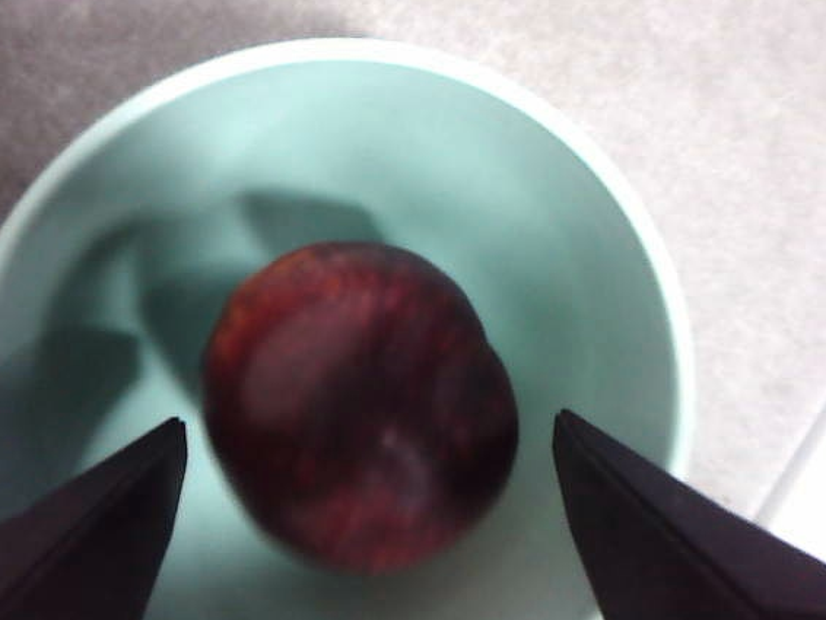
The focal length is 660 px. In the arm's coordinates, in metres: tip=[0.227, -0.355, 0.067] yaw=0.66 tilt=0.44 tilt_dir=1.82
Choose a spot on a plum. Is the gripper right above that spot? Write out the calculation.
Plum: pixel (358, 419)
Going straight down, the gripper lands at: (378, 433)
Offset right in the picture ≈ -0.006 m
Offset up in the picture ≈ 0.006 m
Picture right, in the arm's axes = (cos(yaw), sin(yaw)) = (cos(0.66), sin(0.66)) = (0.790, 0.613)
Picture up, in the arm's axes = (-sin(yaw), cos(yaw)) = (-0.613, 0.790)
Move = offset right × picture right + offset up × picture up = -0.006 × (0.790, 0.613) + 0.006 × (-0.613, 0.790) = (-0.008, 0.001) m
Goal = tip + move = (0.227, -0.355) + (-0.008, 0.001) = (0.219, -0.354) m
Distance to move = √((-0.008)² + 0.001²) = 0.008 m
Lined up (within 0.02 m)? 0.008 < 0.02, so yes
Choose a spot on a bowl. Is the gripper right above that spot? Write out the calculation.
Bowl: pixel (334, 54)
Going straight down, the gripper lands at: (378, 433)
Offset right in the picture ≈ -0.010 m
Offset up in the picture ≈ 0.064 m
Picture right, in the arm's axes = (cos(yaw), sin(yaw)) = (cos(0.66), sin(0.66)) = (0.790, 0.613)
Picture up, in the arm's axes = (-sin(yaw), cos(yaw)) = (-0.613, 0.790)
Move = offset right × picture right + offset up × picture up = -0.010 × (0.790, 0.613) + 0.064 × (-0.613, 0.790) = (-0.047, 0.044) m
Goal = tip + move = (0.227, -0.355) + (-0.047, 0.044) = (0.180, -0.311) m
Distance to move = √((-0.047)² + 0.044²) = 0.064 m
Lined up (within 0.02 m)? 0.064 ≥ 0.02, so no
